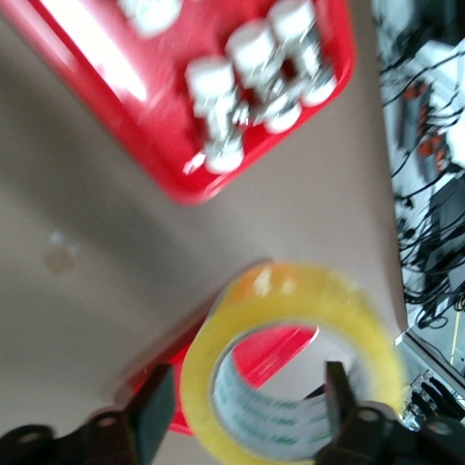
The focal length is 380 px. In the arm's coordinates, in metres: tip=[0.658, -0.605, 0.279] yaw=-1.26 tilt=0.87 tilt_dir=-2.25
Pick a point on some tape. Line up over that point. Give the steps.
Tape: pixel (244, 425)
Spot straight below the gripper: (87, 118)
Gap right in the image ≈ -0.002 m
Gap up in the image ≈ -0.095 m
Image right, in the arm's axes = (cos(yaw), sin(yaw)) = (cos(-1.26), sin(-1.26)) = (0.306, -0.952)
Image up, in the arm's axes = (-sin(yaw), cos(yaw)) = (0.952, 0.306)
Move = gap right × image right + gap up × image up = -0.002 × (0.306, -0.952) + (-0.095) × (0.952, 0.306) = (-0.091, -0.027) m
New position = tip + move = (0.658, -0.605) + (-0.091, -0.027) = (0.567, -0.632) m
Distance to move = √((-0.091)² + (-0.027)²) = 0.095 m
Lined up before the move (within 0.02 m)? 0.095 ≥ 0.02, so no
